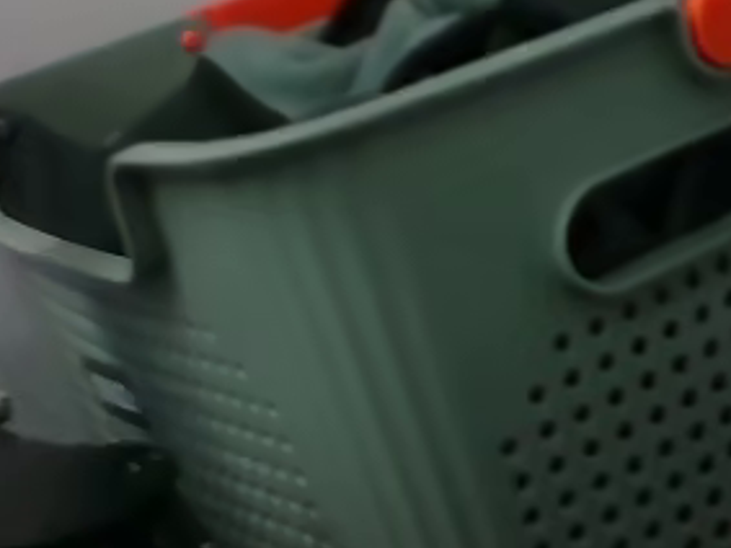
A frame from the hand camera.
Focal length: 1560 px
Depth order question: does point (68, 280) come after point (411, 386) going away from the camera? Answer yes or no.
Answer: yes
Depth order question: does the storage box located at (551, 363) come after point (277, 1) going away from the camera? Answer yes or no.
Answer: no
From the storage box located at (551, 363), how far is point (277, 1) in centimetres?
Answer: approx. 35.7 centimetres
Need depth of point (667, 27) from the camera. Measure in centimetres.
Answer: approx. 36.1 centimetres
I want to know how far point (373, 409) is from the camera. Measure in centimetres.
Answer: approx. 38.1 centimetres
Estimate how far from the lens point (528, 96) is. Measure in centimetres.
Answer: approx. 35.5 centimetres
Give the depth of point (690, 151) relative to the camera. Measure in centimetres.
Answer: approx. 38.4 centimetres
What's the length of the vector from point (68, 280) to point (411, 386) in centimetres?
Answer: approx. 16.7 centimetres
